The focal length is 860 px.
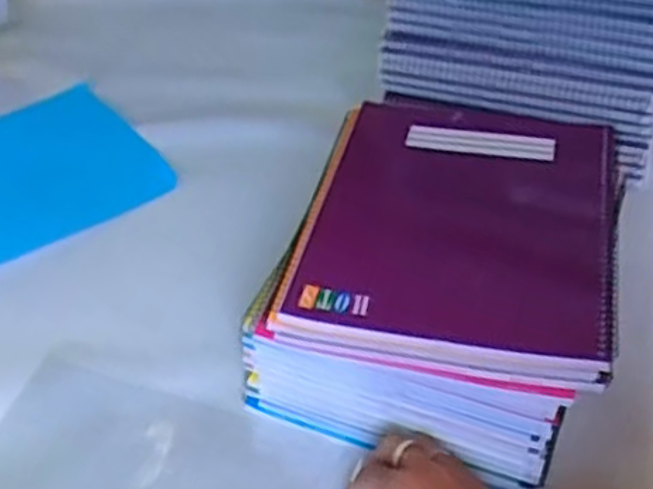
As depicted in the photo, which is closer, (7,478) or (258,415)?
(7,478)

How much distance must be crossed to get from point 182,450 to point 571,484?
55.9cm

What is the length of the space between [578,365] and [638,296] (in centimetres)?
38.0

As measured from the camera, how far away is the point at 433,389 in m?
0.532

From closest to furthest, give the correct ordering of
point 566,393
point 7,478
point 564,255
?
point 566,393 < point 7,478 < point 564,255

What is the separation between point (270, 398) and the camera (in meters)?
0.606

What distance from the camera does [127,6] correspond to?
3.604 ft

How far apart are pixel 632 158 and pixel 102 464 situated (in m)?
0.519

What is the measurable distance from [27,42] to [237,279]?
46.8cm

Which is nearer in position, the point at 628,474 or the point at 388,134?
the point at 388,134

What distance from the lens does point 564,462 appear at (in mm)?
969

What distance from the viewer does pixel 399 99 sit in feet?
2.711

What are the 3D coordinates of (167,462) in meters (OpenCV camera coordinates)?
(-0.110, 0.151, 0.585)

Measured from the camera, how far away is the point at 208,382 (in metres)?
0.642

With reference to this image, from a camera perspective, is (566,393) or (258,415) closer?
(566,393)

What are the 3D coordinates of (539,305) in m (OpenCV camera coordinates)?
(0.222, 0.063, 0.895)

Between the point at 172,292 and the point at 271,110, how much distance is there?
0.262 m

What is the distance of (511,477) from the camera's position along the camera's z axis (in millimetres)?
554

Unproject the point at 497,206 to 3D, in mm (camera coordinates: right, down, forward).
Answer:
(161, -36, 814)

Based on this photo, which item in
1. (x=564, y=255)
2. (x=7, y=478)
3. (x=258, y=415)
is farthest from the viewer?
(x=564, y=255)

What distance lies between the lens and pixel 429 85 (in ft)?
2.628

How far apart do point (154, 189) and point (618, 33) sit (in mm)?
430

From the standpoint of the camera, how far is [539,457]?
0.536m
